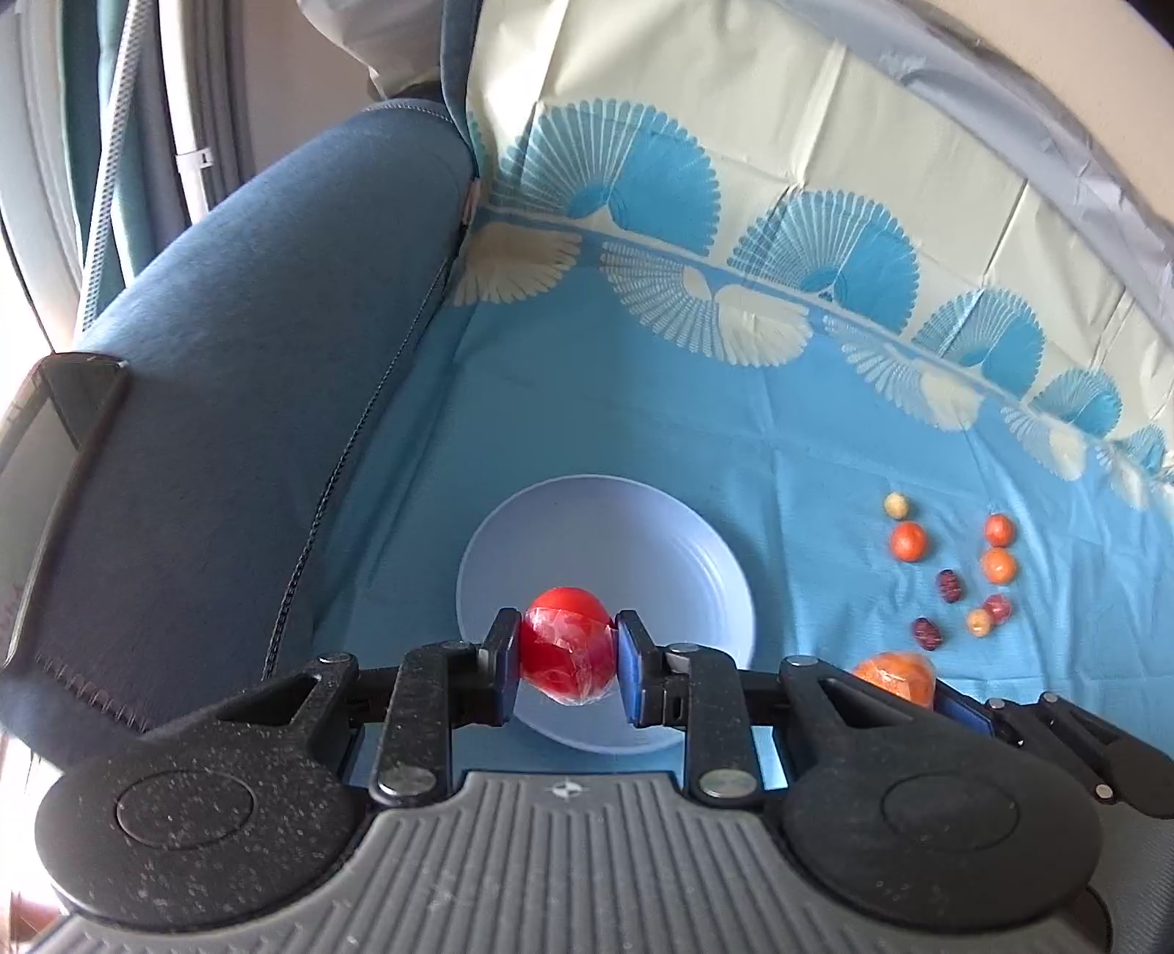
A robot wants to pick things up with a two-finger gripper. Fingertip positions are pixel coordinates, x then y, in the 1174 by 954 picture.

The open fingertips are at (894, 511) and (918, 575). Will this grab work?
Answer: No

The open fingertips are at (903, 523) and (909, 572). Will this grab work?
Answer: Yes

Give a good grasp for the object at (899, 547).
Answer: [[886, 522], [922, 569]]

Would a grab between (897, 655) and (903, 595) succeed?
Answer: No

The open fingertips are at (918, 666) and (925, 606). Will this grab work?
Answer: Yes

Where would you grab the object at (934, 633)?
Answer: [[895, 608], [948, 663]]

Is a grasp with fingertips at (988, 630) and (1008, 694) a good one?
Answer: No

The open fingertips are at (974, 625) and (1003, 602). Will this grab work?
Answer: No

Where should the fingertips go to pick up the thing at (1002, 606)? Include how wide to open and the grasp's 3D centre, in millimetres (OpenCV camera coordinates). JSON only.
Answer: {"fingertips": [[960, 622], [1009, 622]], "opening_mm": 83, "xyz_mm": [393, 126, 399]}

